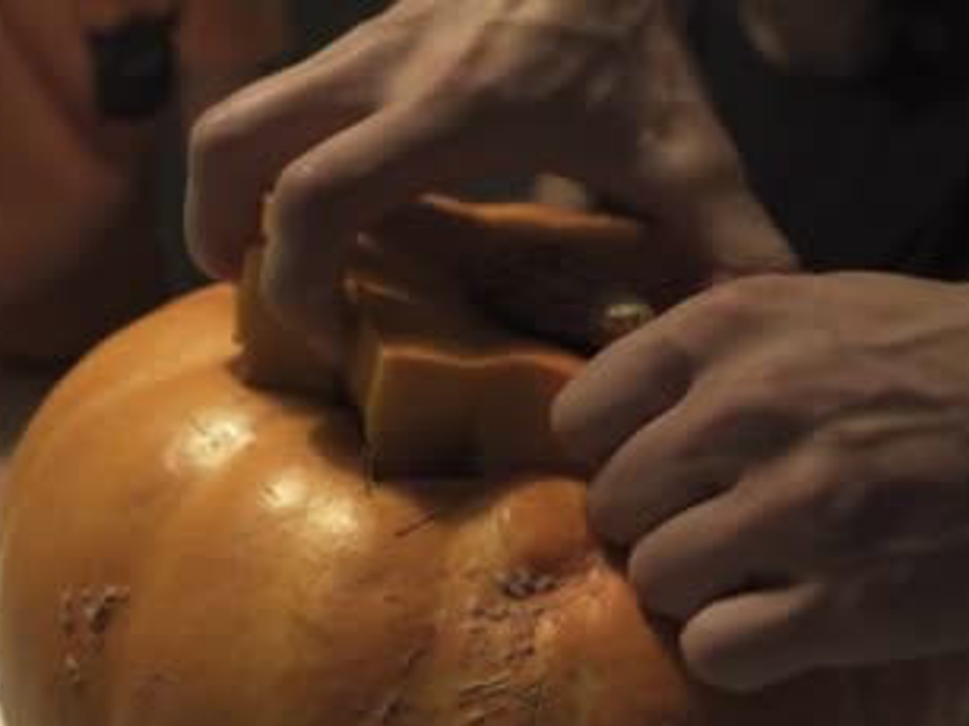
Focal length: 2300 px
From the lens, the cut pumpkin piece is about 69.8 cm away.
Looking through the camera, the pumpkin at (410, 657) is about 65.6 cm away.
